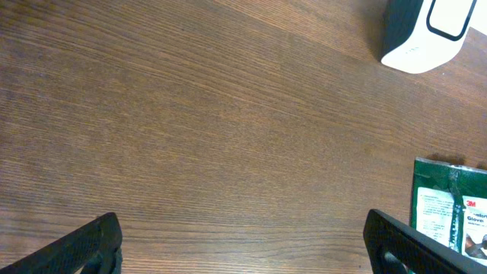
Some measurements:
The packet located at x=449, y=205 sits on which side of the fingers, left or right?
Right
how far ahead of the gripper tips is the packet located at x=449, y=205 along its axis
21 cm
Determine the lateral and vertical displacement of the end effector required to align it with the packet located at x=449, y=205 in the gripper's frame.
Right 30 cm; down 18 cm
